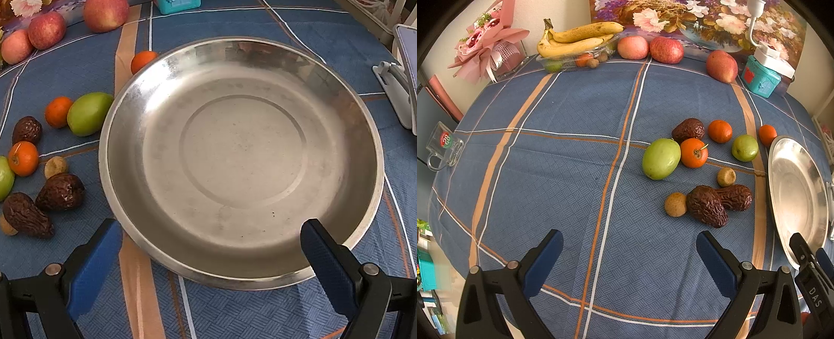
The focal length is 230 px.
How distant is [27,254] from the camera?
6.19 inches

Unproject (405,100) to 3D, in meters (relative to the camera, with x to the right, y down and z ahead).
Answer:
(0.253, -0.083, 0.205)

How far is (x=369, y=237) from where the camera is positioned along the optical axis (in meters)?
0.154

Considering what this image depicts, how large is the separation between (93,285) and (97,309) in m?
0.100

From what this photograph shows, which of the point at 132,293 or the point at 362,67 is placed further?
the point at 362,67

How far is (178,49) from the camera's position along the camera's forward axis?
0.688 ft

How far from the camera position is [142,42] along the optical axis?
10.32 inches

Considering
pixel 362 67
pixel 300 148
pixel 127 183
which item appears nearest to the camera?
pixel 127 183

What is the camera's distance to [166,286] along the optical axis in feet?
0.490

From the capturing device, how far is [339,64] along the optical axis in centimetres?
24.0

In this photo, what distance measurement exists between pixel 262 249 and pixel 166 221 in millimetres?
73

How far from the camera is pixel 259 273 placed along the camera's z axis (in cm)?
12.9

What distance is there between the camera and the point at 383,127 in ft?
0.655

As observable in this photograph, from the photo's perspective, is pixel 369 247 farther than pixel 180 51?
No

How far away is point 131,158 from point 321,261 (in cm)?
15.8

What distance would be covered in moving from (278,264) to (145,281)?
0.309 ft

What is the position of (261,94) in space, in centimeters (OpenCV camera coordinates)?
(5.4, -7.5, 22.1)

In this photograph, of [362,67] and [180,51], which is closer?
[180,51]

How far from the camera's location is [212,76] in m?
0.230

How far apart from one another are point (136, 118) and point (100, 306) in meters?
0.163

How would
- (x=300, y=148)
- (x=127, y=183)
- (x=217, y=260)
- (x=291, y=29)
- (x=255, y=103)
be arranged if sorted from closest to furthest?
(x=217, y=260) < (x=127, y=183) < (x=300, y=148) < (x=255, y=103) < (x=291, y=29)

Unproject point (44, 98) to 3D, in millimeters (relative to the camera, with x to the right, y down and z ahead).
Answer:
(-215, -89, 236)

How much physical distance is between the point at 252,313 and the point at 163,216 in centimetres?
9.7
